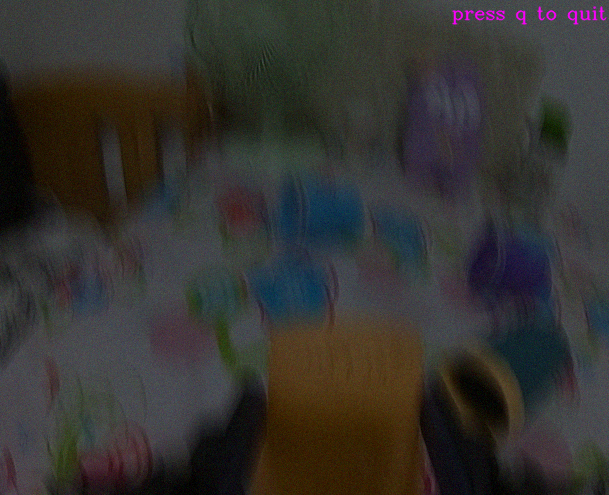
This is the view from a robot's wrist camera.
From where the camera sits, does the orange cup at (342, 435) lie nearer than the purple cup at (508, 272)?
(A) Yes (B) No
A
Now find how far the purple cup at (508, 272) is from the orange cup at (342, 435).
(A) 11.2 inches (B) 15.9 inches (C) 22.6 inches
A
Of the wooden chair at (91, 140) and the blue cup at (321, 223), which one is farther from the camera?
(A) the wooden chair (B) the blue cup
A
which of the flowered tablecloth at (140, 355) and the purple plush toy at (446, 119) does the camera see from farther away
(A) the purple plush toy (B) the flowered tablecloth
A
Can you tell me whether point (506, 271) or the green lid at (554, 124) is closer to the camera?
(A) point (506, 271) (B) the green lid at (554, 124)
A
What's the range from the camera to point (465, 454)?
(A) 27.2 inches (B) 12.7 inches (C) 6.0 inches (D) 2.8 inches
D
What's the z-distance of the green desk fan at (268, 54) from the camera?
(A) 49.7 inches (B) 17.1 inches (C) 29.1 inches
B
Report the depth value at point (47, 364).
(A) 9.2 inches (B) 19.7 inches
A
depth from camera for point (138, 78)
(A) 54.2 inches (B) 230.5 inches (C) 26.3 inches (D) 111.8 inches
C
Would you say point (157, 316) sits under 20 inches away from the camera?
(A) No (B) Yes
B
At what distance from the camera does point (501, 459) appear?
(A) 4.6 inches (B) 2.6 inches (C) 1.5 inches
B
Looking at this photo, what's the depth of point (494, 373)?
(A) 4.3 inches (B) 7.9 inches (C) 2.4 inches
B
